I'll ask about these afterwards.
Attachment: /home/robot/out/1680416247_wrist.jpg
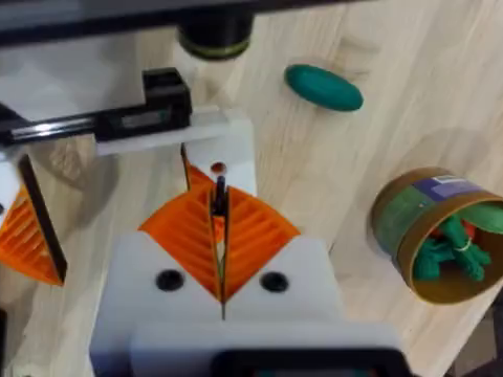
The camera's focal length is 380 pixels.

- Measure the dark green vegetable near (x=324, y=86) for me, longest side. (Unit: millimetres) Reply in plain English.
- Roughly 89 mm.
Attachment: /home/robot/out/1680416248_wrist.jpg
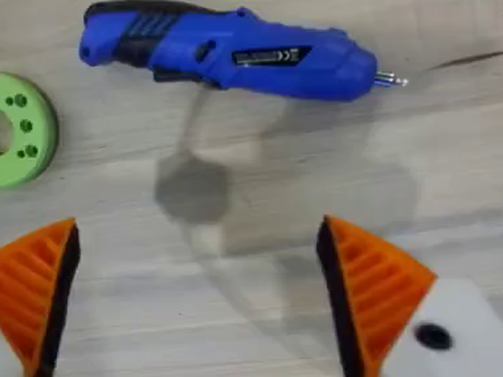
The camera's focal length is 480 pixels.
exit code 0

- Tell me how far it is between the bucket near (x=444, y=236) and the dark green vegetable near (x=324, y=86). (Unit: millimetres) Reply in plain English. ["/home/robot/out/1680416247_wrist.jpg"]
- Roughly 232 mm.
